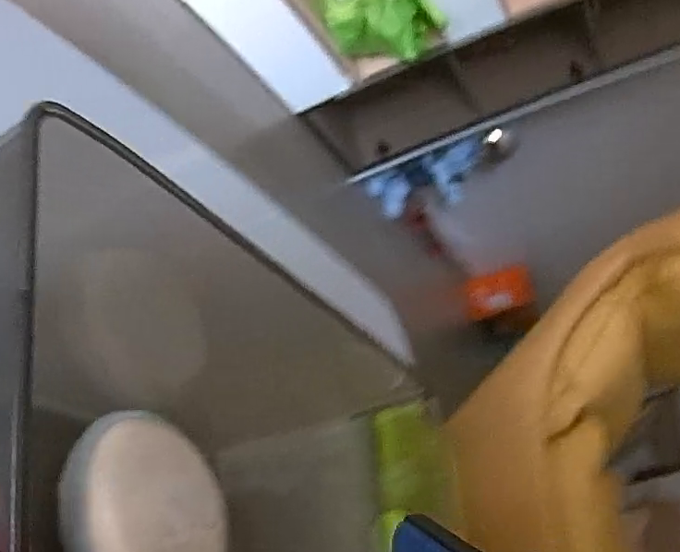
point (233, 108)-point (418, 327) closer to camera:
point (233, 108)
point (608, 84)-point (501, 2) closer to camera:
point (501, 2)
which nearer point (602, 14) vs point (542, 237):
point (602, 14)
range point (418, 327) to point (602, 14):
1.31 meters
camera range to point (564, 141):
2.54 meters
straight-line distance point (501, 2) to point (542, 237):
1.58 meters
